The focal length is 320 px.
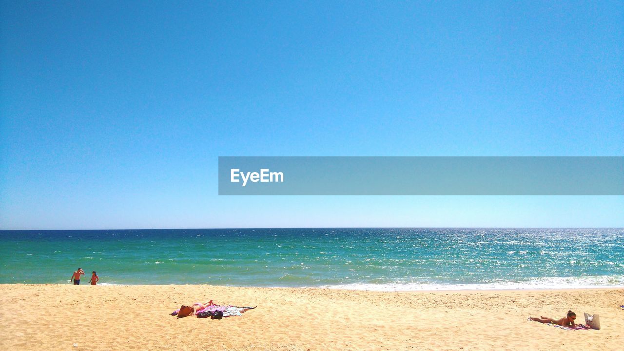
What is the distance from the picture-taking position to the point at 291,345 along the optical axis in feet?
27.5

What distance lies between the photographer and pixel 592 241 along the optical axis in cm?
7456

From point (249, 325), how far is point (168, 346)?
2502mm

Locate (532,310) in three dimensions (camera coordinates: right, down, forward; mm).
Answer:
(8829, 5407, 12680)

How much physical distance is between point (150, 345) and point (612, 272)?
116 feet

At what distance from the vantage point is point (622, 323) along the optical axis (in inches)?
423

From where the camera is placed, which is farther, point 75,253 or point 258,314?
point 75,253

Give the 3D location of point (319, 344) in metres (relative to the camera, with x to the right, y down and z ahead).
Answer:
(0.19, 4.53, 8.45)

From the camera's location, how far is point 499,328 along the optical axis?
10172mm

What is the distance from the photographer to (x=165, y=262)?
110 feet

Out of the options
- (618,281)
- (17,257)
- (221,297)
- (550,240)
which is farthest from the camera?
(550,240)

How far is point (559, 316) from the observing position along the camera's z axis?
38.3 ft

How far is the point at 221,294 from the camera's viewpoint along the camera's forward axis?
14.3 metres

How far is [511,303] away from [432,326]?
6.61 m

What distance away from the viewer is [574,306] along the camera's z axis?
13.5 m

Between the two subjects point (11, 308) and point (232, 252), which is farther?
point (232, 252)

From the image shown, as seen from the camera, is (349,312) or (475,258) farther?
(475,258)

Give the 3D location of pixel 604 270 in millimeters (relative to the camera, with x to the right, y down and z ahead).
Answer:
(25497, 8315, 27578)

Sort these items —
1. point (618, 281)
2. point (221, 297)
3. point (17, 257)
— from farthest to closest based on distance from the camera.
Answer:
point (17, 257) → point (618, 281) → point (221, 297)

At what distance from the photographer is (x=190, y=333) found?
9.09 m

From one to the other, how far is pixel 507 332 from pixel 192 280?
20.5m

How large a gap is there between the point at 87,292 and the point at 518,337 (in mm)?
16253

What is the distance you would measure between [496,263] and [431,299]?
2267cm
